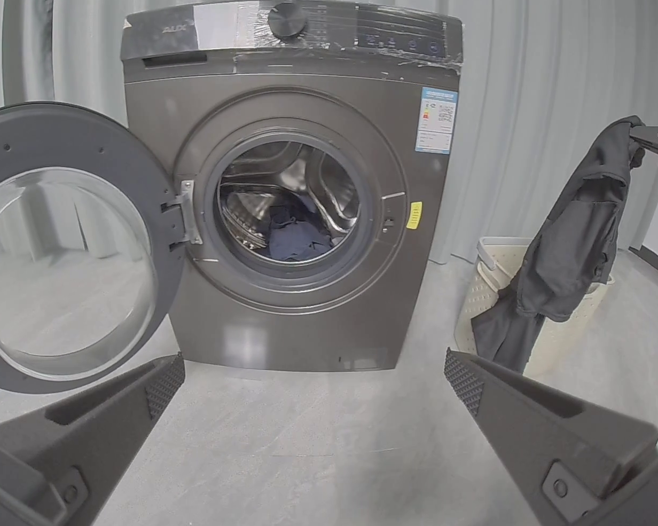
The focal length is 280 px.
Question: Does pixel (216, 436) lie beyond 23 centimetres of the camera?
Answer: Yes

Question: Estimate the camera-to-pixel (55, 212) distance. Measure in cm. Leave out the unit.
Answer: 88.9

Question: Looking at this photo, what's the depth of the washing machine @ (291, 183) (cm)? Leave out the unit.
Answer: 75.9

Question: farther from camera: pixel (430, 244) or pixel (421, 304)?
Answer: pixel (421, 304)

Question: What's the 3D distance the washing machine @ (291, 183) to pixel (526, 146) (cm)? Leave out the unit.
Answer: 106.8

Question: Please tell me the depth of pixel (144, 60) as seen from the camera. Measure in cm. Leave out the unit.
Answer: 32.1

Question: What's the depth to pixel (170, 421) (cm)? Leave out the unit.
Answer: 57.4

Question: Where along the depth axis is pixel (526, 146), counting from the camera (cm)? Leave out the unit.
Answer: 101.9

